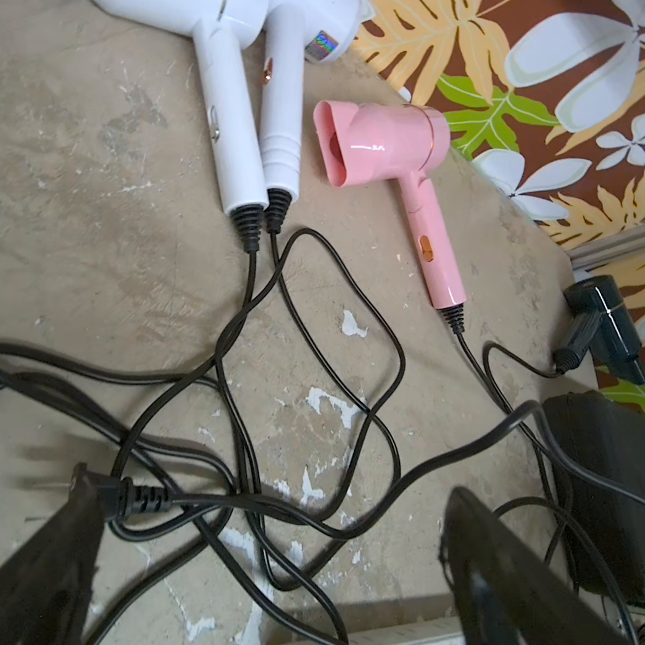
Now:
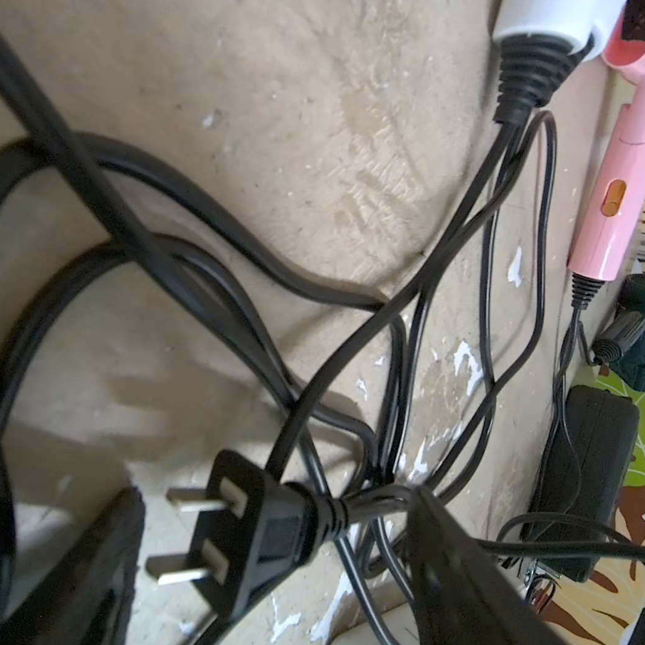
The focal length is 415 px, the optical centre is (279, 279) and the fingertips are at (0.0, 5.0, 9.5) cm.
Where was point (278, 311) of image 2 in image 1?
[109, 396]
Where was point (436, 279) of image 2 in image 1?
[232, 350]
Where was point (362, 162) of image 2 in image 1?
[146, 307]
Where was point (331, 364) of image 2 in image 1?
[144, 413]
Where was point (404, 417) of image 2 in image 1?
[253, 447]
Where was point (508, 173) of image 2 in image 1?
[274, 274]
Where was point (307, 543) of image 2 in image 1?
[127, 503]
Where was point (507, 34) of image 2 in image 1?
[228, 212]
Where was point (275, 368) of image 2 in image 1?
[112, 426]
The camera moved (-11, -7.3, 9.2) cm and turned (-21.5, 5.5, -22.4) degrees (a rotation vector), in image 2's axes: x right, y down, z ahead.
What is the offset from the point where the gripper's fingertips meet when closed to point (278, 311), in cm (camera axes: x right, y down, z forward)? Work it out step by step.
Same point in image 1: (109, 396)
Lens distortion: small
Without the rotation = (109, 396) rotated by (21.5, -5.5, 22.4) degrees = (59, 158)
Disparity in x = 59 - 278 = -219 px
Pixels from centre = 59 - 279 = -220 px
Depth = (focal length * move right - pixels from centre * move ahead) / disparity = (415 * (-11) - (-220) * 9.2) / (-219) = (-4565 - (-2024)) / (-219) = -2541 / (-219) = 11.6 cm
Right of the camera = (x - centre x) * depth / focal length = (278 - 279) * 11.6 / 415 = 0.0 cm
Down from the camera = (y - centre y) * depth / focal length = (311 - 279) * 11.6 / 415 = 0.9 cm
Offset = (right, down, depth) - fingertips = (0.0, 0.9, 11.6) - (0.0, 5.0, 9.5) = (0.0, -4.1, 2.1) cm
Between the fingers? no
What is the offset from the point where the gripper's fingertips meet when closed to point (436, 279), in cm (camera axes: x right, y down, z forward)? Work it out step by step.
Same point in image 1: (232, 350)
Lens distortion: small
Without the rotation = (232, 350) rotated by (21.5, -5.5, 22.4) degrees = (197, 164)
Disparity in x = 197 - 436 = -239 px
Pixels from centre = 197 - 279 = -82 px
Depth = (focal length * move right - pixels from centre * move ahead) / disparity = (415 * (-11) - (-82) * 9.2) / (-239) = (-4565 - (-754.4)) / (-239) = -3810.6 / (-239) = 15.9 cm
Right of the camera = (x - centre x) * depth / focal length = (436 - 279) * 15.9 / 415 = 6.0 cm
Down from the camera = (y - centre y) * depth / focal length = (279 - 279) * 15.9 / 415 = 0.0 cm
Offset = (right, down, depth) - fingertips = (6.0, 0.0, 15.9) - (0.0, 5.0, 9.5) = (6.0, -5.0, 6.4) cm
Between the fingers? no
